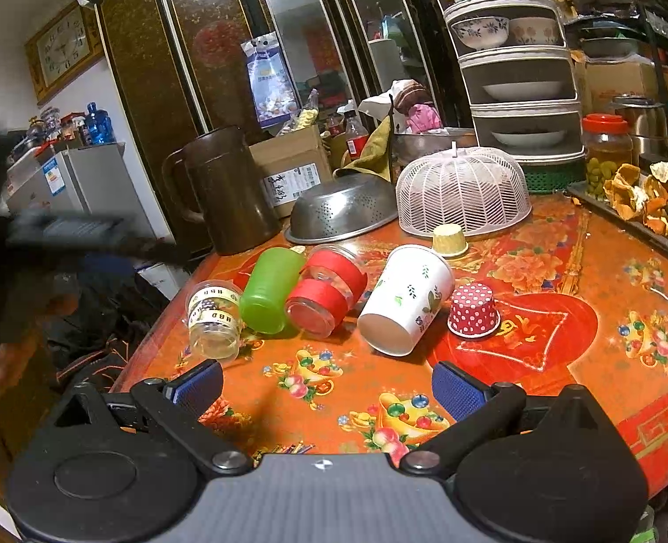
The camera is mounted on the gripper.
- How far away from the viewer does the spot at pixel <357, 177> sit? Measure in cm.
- 63.7 cm.
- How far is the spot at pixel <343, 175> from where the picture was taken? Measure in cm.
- 70.5 cm.
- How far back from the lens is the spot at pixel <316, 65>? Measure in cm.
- 105.6 cm.
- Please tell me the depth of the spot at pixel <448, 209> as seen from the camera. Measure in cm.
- 42.1 cm.
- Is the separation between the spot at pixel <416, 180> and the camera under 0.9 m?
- Yes.
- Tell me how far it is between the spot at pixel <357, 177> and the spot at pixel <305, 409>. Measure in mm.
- 491 mm.
